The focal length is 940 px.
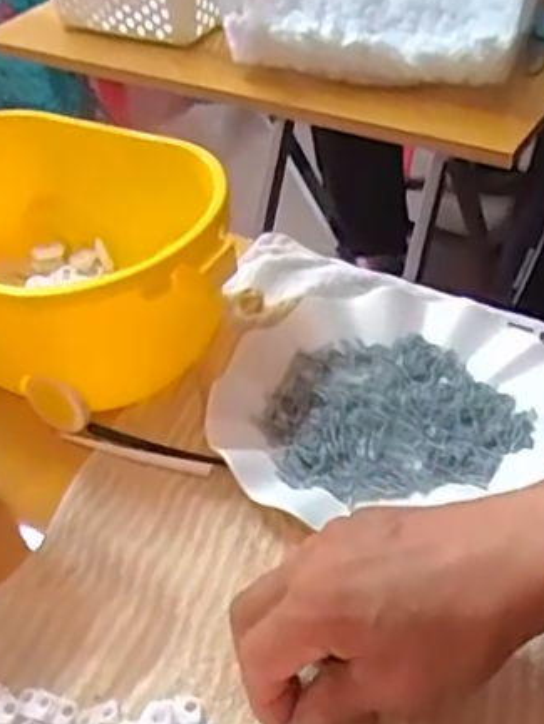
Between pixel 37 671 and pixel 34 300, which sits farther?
pixel 34 300

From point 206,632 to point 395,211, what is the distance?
3.675 ft

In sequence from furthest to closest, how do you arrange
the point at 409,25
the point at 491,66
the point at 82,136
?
1. the point at 409,25
2. the point at 491,66
3. the point at 82,136

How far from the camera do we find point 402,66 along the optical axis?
2.684 feet

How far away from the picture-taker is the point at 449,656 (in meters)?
0.339

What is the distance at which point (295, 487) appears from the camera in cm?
47.4

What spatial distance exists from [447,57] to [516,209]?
82.3 centimetres

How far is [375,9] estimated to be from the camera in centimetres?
90.7

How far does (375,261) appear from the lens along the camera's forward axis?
1.488 m

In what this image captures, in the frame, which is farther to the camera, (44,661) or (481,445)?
(481,445)

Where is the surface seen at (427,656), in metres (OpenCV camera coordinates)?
(0.056, 0.106, 0.339)

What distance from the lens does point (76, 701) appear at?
1.333 feet

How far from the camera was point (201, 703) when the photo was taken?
0.400 metres

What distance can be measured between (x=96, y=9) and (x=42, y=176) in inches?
16.36

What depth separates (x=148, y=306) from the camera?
0.479 m

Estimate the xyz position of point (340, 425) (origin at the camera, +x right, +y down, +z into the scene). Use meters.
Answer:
(0.037, 0.034, 0.502)

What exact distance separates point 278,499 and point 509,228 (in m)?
1.209

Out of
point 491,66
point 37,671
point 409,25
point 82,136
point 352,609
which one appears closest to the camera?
point 352,609

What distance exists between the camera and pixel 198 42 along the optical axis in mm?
948

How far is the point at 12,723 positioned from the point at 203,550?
11.4cm

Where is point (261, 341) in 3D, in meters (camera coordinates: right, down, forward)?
(-0.006, -0.012, 0.541)

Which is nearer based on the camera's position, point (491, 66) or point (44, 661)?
point (44, 661)

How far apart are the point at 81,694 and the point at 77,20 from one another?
778mm
